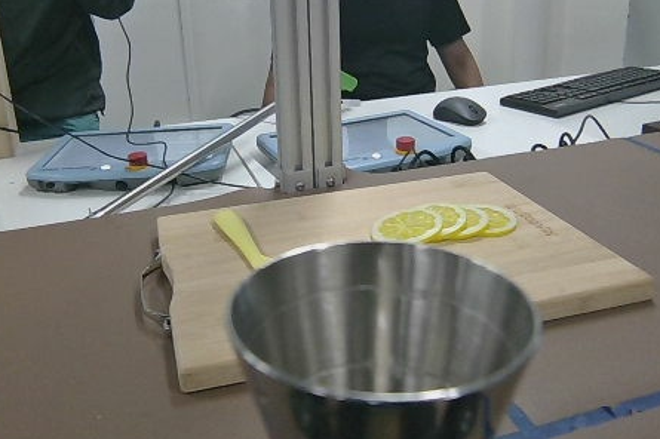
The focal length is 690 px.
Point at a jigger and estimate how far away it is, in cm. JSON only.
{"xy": [383, 352], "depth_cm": 15.8}
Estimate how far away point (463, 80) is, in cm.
201.6
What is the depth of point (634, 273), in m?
0.49
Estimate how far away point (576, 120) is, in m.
1.28
